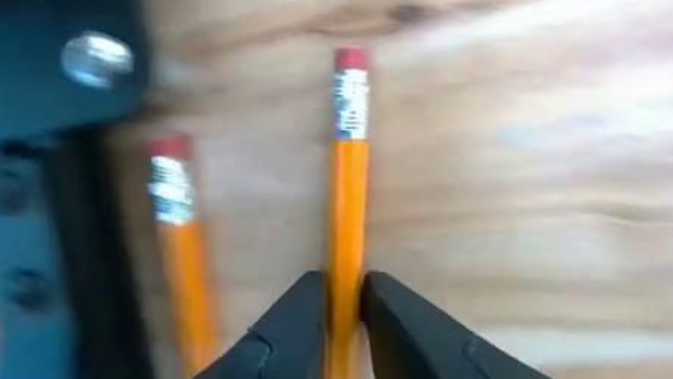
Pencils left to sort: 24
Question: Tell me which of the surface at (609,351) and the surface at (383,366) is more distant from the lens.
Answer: surface at (609,351)

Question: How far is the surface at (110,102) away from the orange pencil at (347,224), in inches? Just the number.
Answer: 2.3

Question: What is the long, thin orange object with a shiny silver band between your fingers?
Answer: a pencil

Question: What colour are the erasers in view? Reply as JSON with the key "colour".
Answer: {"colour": "red"}

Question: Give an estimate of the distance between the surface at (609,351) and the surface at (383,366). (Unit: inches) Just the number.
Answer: 2.7

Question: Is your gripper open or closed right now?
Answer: It is closed around a pencil.

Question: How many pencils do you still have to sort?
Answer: 24 pencils

